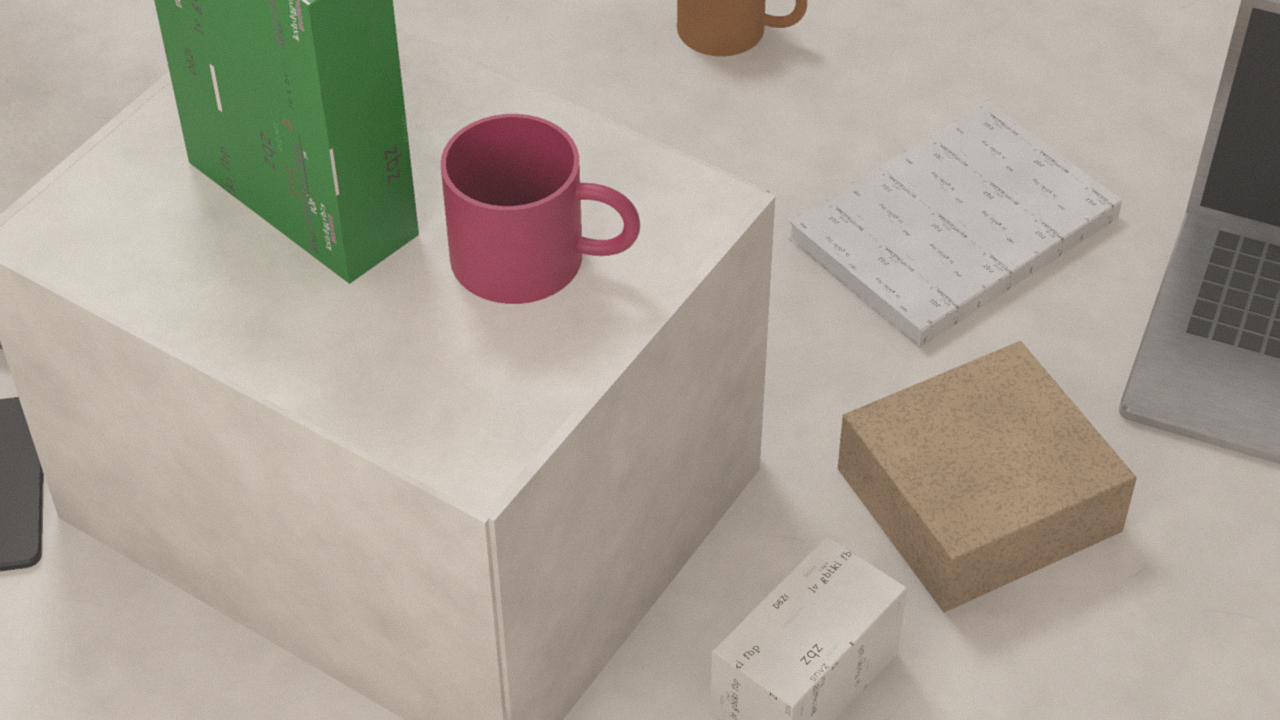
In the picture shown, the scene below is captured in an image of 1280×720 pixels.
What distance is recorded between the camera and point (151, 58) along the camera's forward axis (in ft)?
6.121

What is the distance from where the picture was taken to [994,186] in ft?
5.693

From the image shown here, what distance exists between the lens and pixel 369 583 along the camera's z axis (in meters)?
1.344

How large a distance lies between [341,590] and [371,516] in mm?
105

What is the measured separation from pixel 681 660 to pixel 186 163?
44.9 cm

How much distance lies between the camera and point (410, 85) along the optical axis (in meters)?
1.445

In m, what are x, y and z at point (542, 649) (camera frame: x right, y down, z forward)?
(-0.059, 0.174, 1.360)

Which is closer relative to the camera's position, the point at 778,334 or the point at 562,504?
the point at 562,504

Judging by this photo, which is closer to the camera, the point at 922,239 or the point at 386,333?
the point at 386,333

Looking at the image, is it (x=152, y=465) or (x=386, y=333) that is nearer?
(x=386, y=333)

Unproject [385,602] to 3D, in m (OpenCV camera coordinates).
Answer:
(-0.152, 0.145, 1.349)

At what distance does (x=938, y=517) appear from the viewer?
4.835 ft

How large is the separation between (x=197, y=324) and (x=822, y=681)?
0.434 m

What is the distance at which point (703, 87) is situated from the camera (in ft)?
6.034

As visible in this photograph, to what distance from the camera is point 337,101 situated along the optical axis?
1230 millimetres

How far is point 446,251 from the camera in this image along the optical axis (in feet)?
4.423

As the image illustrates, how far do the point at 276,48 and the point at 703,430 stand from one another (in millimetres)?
388
